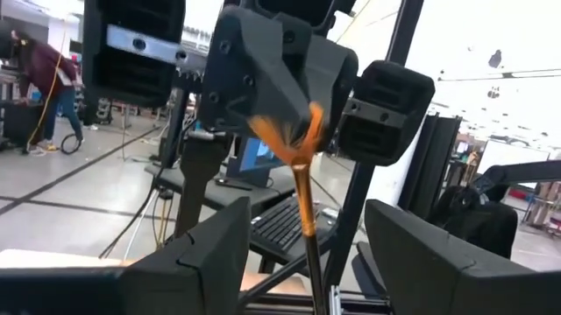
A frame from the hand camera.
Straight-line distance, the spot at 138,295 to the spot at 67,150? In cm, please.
483.7
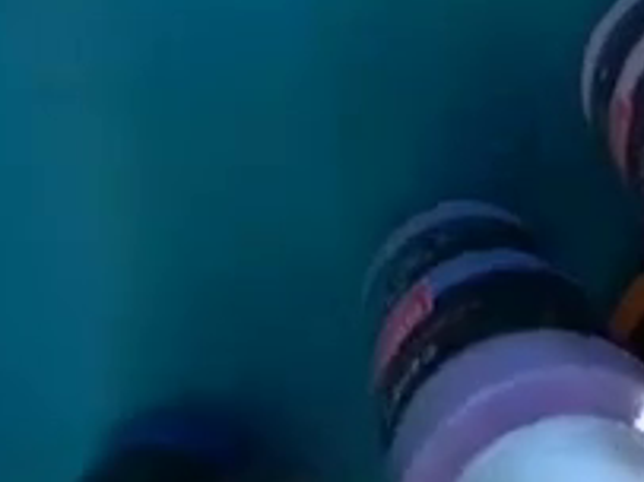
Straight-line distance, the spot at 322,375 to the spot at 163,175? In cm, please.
4.6
